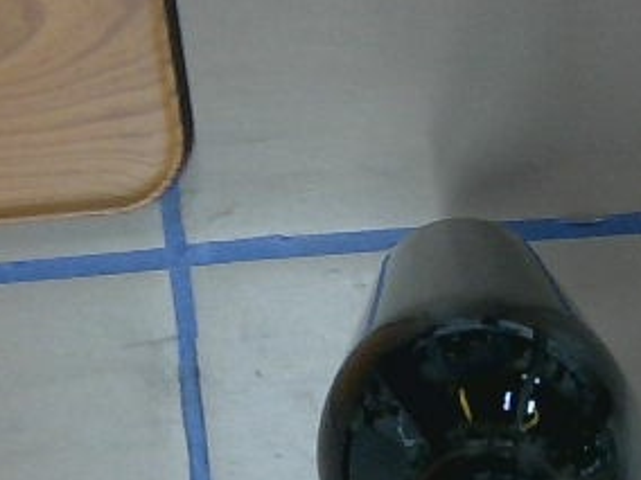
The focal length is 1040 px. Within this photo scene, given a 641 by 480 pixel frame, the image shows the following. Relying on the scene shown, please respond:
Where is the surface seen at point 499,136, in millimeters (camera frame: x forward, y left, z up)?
(467, -81, 47)

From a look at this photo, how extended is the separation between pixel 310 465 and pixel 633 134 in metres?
0.215

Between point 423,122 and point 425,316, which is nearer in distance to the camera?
point 425,316

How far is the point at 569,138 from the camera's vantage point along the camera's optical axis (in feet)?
1.518

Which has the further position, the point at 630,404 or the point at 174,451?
the point at 174,451

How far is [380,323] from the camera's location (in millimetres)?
235

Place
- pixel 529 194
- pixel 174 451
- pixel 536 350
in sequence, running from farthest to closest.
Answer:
pixel 174 451 > pixel 529 194 > pixel 536 350

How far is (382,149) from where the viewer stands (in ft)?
1.554

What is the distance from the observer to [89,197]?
489 mm

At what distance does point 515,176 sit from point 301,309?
11.6 centimetres

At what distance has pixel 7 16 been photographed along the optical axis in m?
0.486

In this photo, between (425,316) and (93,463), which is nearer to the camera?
(425,316)

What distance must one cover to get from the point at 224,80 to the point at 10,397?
18.2 centimetres

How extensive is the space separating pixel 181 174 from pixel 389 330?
27.8 cm

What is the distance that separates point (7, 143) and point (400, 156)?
17.8cm

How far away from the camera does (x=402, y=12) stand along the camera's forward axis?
46.6 centimetres

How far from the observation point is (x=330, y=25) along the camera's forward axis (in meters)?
0.471

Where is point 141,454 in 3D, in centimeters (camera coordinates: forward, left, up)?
(50.3, 8.5, -10.2)

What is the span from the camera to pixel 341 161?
47.7 centimetres

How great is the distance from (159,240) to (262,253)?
4.8 centimetres

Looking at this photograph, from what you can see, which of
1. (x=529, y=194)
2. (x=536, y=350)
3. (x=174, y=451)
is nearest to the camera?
(x=536, y=350)

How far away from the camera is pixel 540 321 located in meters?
0.215

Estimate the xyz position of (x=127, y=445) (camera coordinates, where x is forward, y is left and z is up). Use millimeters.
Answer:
(503, 91, -98)
